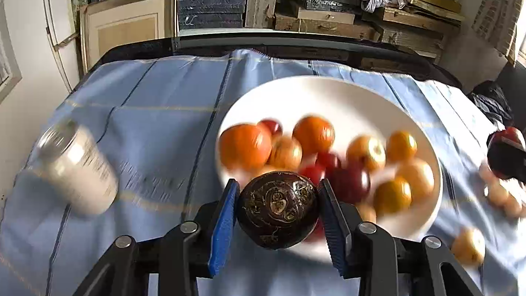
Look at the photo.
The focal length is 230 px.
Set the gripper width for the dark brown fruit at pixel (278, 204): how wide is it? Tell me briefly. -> In reality, the dark brown fruit at pixel (278, 204) is 0.040 metres wide.
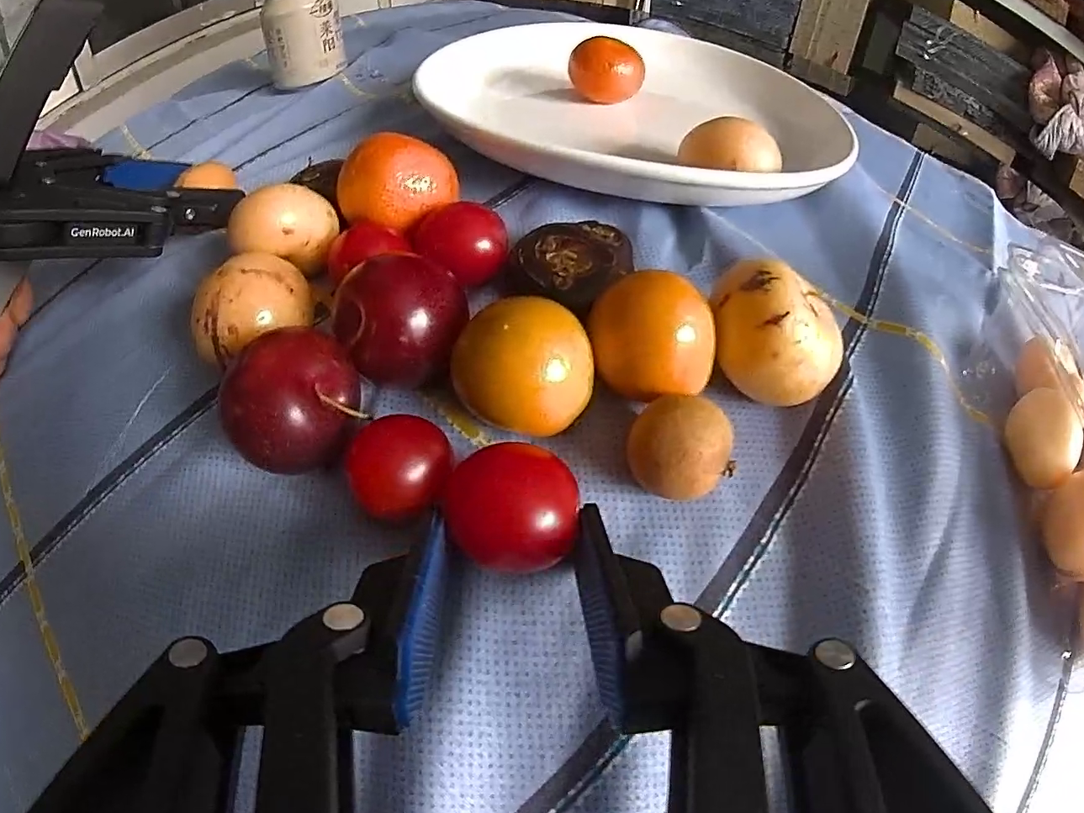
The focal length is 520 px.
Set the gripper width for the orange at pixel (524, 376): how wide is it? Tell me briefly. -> In reality, the orange at pixel (524, 376) is 0.037 metres wide.
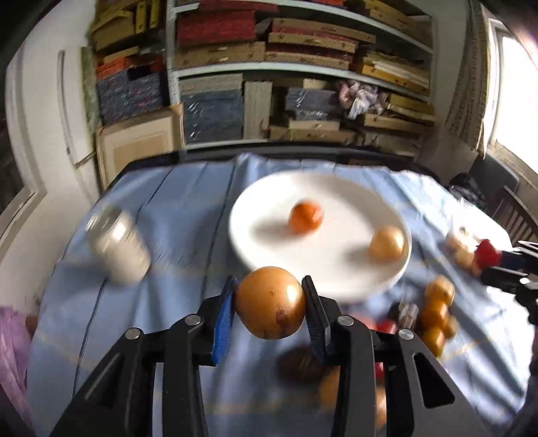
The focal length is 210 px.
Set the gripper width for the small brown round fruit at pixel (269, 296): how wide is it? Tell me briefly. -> In reality, the small brown round fruit at pixel (269, 296) is 0.037 metres wide.
